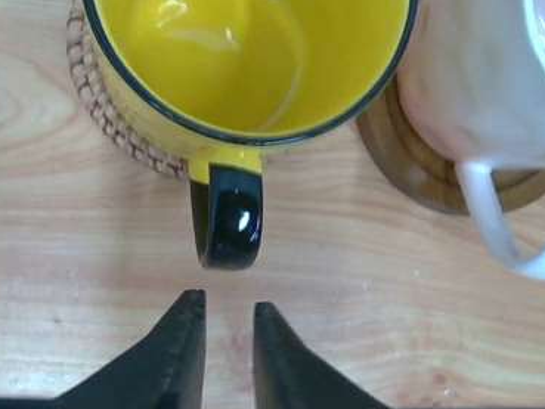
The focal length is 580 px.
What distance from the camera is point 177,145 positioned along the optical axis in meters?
0.179

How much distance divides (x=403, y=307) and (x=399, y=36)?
0.137 metres

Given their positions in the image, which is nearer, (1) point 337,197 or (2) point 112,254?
(2) point 112,254

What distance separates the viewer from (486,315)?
268 mm

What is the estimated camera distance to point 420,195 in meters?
0.251

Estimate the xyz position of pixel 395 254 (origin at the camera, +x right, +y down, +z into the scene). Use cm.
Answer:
(5.3, 2.2, 25.7)

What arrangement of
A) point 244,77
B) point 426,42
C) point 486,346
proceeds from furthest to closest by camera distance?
point 486,346 → point 244,77 → point 426,42

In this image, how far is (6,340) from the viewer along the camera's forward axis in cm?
21.4

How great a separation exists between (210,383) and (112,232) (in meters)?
0.074

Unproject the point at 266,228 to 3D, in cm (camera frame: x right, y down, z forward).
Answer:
(-0.3, 1.0, 24.3)

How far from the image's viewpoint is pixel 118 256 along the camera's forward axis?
0.743 feet

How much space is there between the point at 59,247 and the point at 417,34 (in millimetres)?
159

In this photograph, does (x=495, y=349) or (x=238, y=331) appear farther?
(x=495, y=349)

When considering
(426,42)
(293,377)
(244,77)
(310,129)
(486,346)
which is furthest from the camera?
(486,346)

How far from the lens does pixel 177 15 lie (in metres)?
0.229

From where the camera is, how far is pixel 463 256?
26.6 centimetres

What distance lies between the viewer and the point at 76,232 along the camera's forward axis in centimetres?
22.3

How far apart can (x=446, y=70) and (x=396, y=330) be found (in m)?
0.114

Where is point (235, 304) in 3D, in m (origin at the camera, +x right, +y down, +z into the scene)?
(-0.016, 0.042, 0.238)

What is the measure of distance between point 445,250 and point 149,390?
0.205 meters

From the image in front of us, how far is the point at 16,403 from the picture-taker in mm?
32

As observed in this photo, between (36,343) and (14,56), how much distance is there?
11.2 centimetres

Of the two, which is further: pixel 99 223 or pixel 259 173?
pixel 99 223
